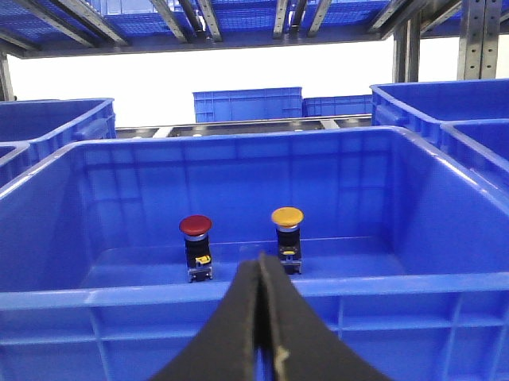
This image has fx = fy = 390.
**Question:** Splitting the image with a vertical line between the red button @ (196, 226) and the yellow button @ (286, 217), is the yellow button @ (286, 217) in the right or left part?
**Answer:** right

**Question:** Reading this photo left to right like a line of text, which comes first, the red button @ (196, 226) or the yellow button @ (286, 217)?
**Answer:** the red button

